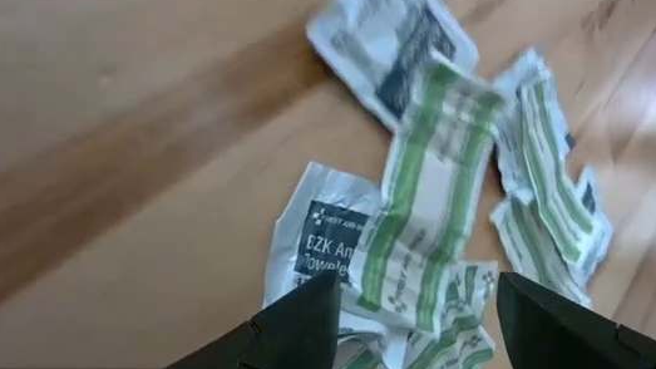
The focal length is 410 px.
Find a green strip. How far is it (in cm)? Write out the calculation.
Pixel: (409, 160)
Edge pixels: (361, 306), (438, 68)
Span in pixels = √((438 - 361)² + (306 - 68)²) = 250 px
Real span ≈ 7.7 cm
Depth = focal length × real span / span in pixels = 410 × 7.7 / 250 = 12.6 cm
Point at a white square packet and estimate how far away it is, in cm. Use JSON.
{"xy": [379, 29], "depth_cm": 11.7}
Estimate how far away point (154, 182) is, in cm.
8.4
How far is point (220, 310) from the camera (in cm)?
9.5
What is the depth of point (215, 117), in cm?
9.0
